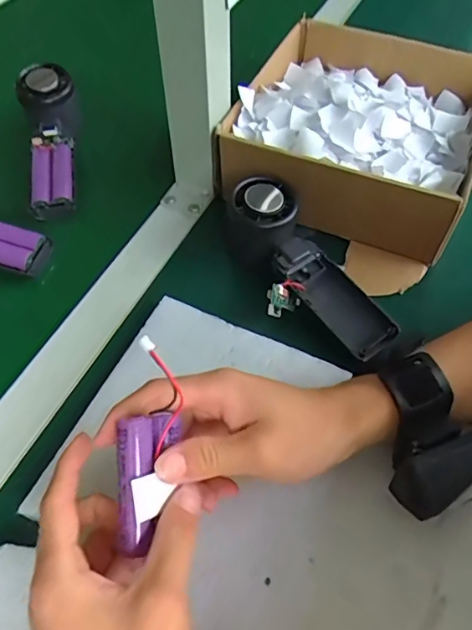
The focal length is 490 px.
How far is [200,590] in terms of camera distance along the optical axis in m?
0.273

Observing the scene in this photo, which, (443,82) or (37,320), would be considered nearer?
(37,320)

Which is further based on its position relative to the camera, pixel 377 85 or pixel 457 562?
pixel 377 85

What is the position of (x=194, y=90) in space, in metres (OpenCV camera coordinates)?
(-0.032, -0.172, 0.374)

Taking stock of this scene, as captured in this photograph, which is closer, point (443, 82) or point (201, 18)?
point (201, 18)

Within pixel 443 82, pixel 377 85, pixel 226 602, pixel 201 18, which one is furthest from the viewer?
pixel 443 82

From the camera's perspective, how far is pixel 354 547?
28.4 centimetres

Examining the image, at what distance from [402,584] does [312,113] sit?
347 millimetres

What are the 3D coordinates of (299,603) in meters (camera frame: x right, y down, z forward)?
(0.035, 0.161, 0.271)

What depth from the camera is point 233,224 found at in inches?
14.84

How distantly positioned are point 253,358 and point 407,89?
32.4cm

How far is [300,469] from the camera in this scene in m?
0.255

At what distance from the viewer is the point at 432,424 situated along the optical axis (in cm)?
29.4

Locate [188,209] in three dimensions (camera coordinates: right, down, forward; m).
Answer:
(-0.043, -0.096, 0.445)

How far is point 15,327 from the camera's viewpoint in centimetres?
41.3

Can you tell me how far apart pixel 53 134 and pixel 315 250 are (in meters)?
0.278

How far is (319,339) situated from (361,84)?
0.285 metres

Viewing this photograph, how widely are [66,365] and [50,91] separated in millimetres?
280

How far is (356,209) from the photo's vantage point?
386 mm

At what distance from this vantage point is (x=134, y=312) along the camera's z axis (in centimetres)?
37.5

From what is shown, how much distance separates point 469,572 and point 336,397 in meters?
0.124

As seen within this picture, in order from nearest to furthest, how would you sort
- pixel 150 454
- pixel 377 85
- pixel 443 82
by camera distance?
pixel 150 454
pixel 377 85
pixel 443 82

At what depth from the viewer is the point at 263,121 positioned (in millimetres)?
419
